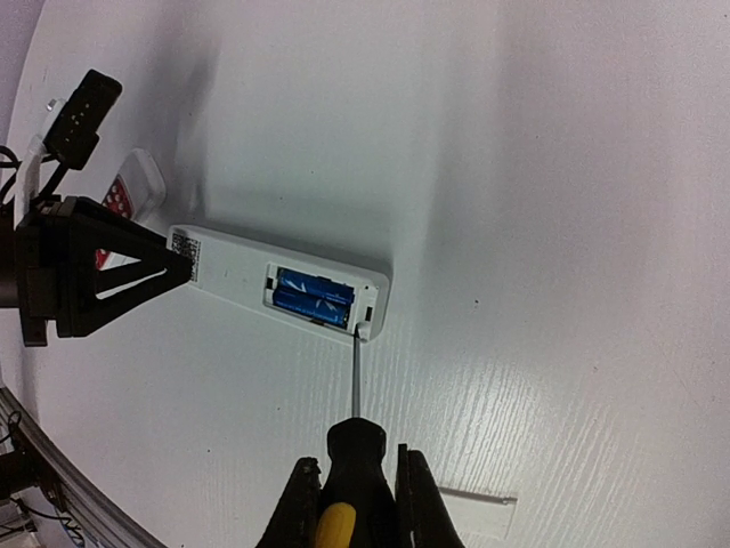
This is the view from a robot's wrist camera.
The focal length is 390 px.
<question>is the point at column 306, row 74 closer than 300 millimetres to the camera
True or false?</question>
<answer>true</answer>
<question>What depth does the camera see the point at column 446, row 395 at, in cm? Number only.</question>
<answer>18.8</answer>
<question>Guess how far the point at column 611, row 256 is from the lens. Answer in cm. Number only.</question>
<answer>15.3</answer>
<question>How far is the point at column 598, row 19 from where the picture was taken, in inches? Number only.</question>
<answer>5.7</answer>
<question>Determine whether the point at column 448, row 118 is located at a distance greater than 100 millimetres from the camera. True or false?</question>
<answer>true</answer>
